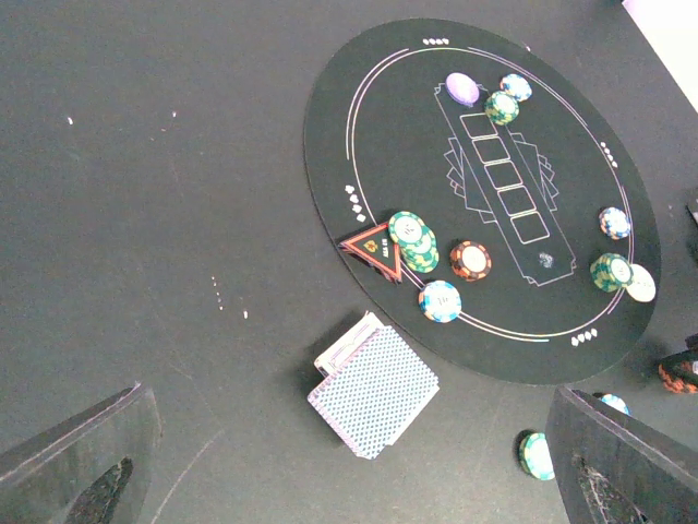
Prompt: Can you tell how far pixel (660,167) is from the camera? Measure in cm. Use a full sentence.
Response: Measured from the camera, pixel (660,167) is 63.0 cm away.

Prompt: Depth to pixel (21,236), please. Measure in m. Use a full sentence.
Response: Pixel (21,236) sits 0.325 m from the camera.

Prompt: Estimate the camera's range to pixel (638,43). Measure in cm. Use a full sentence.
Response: Seen from the camera, pixel (638,43) lies at a depth of 74.4 cm.

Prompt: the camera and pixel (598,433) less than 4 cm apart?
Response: no

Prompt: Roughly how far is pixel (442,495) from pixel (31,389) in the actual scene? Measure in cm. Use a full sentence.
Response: The Euclidean distance from pixel (442,495) to pixel (31,389) measures 32.4 cm.

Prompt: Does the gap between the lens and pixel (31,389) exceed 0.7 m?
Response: no

